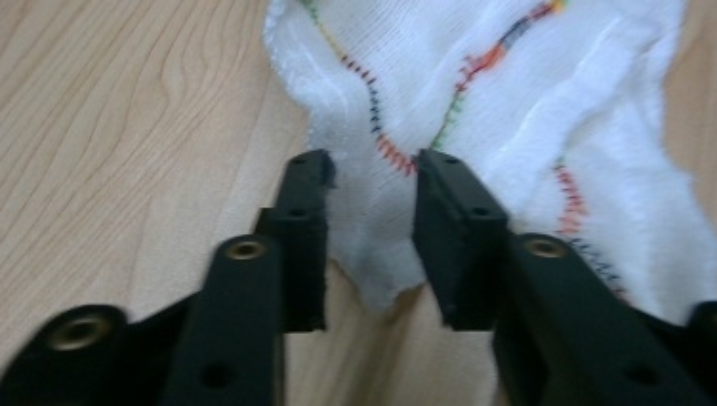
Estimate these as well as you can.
Input: How far does the spot at (x=48, y=237) lie from the point of view of this shot? I need it in centimeters.
Output: 12.0 cm
Input: Measure the cloth @ (x=515, y=82) to the spot at (x=164, y=208), straight line. I need it in centimeters.
Output: 10.8 cm
Input: Checking: how far is the spot at (x=48, y=237) from the spot at (x=592, y=56)? I need it in centimeters.
Output: 17.0 cm
